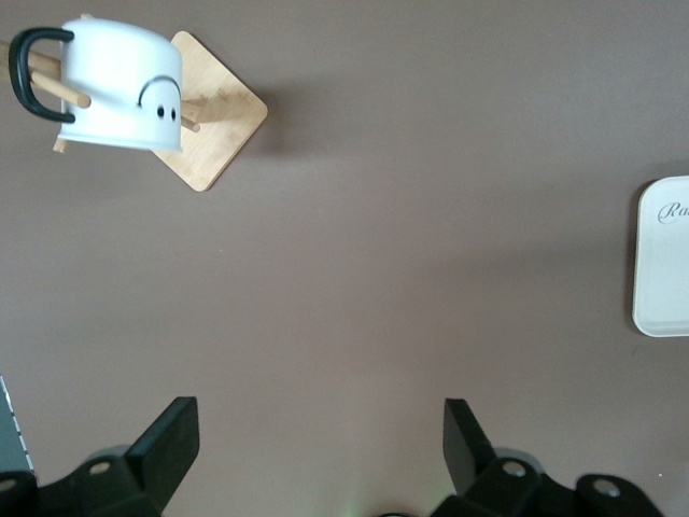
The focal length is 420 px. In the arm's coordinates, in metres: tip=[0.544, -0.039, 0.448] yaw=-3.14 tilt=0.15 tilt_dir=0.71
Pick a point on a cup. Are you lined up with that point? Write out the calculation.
Cup: at (118, 93)
Where the gripper would land: (376, 248)
Offset right in the picture ≈ -0.176 m
Offset up in the picture ≈ 0.162 m
Picture right, in the arm's axes = (cos(yaw), sin(yaw)) = (cos(-3.14), sin(-3.14)) = (-1.000, -0.002)
Picture up, in the arm's axes = (-sin(yaw), cos(yaw)) = (0.002, -1.000)
Move = offset right · picture right + offset up · picture up = -0.176 · (-1.000, -0.002) + 0.162 · (0.002, -1.000) = (0.176, -0.162) m
New position = tip + move = (0.544, -0.039) + (0.176, -0.162) = (0.720, -0.201) m
Distance to move = √(0.176² + (-0.162)²) = 0.239 m
Lined up (within 0.02 m)? 0.239 ≥ 0.02, so no
